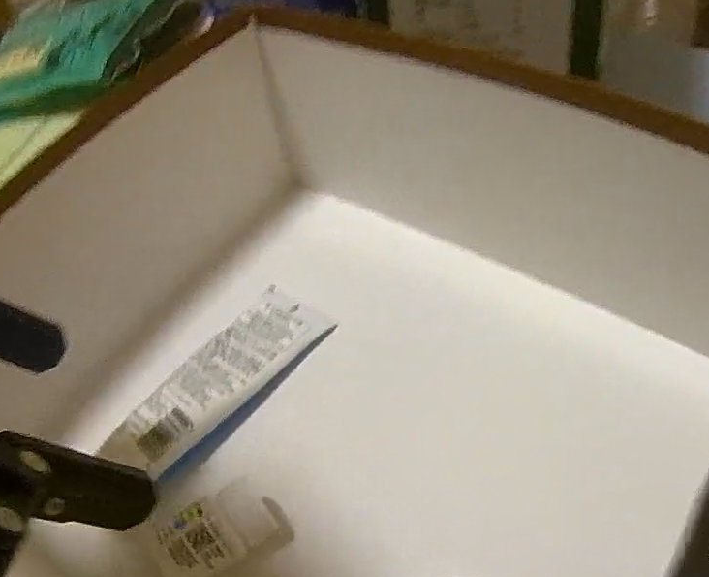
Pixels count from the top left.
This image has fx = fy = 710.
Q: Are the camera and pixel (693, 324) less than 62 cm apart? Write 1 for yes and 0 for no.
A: 1
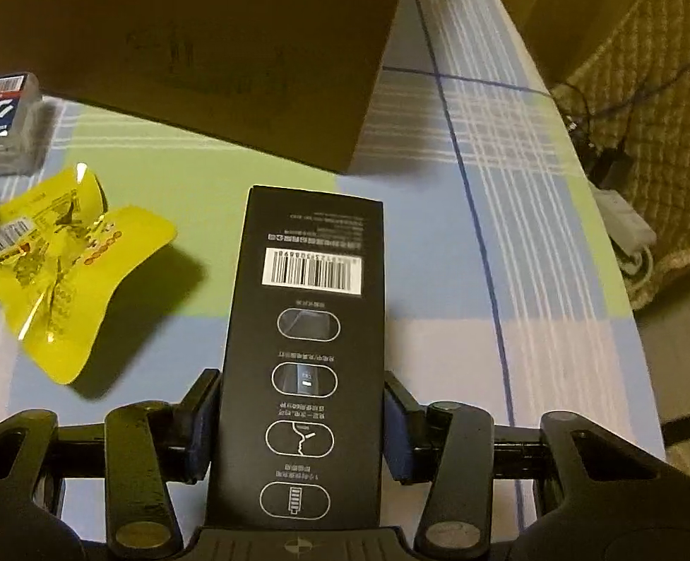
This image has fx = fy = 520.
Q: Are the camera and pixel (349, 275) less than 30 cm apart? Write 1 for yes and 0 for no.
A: 1
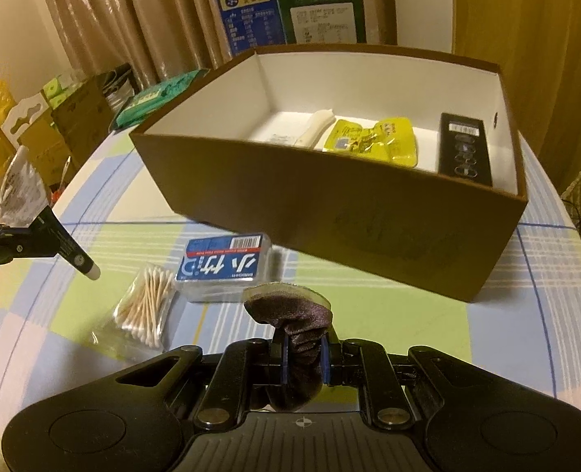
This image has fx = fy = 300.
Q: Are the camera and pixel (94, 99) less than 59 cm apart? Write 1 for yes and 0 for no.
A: 0
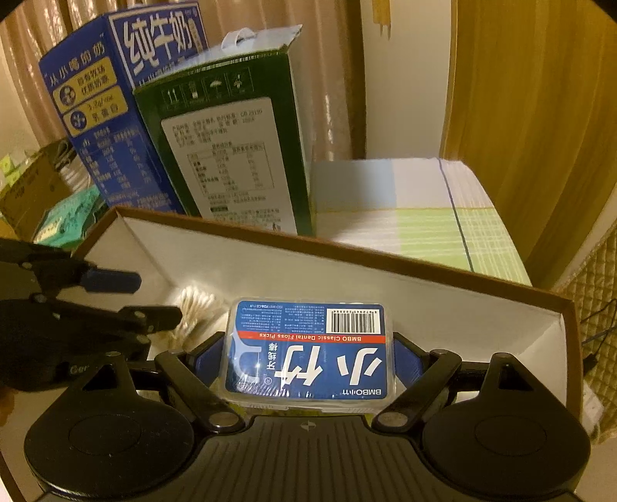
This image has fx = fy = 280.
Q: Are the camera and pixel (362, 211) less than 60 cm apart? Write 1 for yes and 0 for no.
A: 1
